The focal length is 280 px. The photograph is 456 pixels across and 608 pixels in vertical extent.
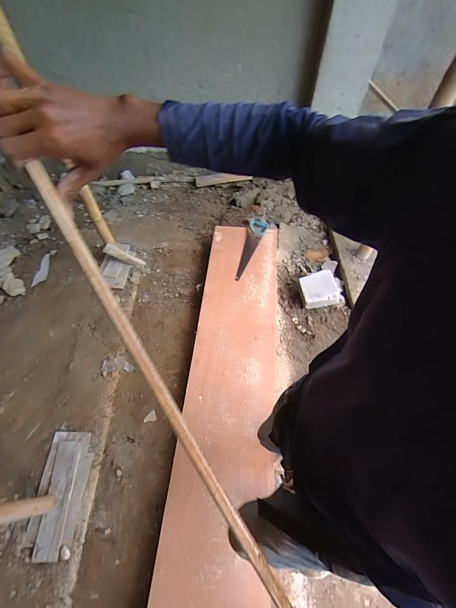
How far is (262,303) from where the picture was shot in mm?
1562

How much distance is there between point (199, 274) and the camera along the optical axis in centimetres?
180.9

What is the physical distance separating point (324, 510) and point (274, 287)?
133.4 cm

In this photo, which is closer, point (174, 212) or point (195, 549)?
point (195, 549)

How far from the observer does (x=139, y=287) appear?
5.689ft

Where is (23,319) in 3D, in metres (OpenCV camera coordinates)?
(-1.190, 0.093, 1.626)

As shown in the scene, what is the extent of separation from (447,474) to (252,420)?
0.950m

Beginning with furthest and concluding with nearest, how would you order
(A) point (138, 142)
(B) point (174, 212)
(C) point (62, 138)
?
(B) point (174, 212)
(A) point (138, 142)
(C) point (62, 138)

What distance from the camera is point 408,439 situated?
36.3 centimetres

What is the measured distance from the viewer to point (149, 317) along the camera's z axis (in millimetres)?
1628

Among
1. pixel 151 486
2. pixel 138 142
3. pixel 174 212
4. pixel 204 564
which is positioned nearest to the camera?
pixel 138 142

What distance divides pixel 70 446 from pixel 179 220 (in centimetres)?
161.7

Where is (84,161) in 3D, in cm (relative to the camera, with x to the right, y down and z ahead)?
(-16.7, -16.6, 32.4)

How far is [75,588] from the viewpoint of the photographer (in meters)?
1.048

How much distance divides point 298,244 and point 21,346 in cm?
179.3

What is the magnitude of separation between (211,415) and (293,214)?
4.936 feet

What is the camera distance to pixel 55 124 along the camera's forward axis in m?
0.290

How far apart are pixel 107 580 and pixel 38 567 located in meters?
0.275

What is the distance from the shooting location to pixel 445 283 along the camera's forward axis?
0.349 m

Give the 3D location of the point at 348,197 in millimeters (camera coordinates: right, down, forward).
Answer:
(144, -126, 332)

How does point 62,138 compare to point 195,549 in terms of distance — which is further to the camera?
point 195,549

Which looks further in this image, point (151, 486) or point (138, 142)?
point (151, 486)

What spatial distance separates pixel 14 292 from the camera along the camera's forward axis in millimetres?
1751
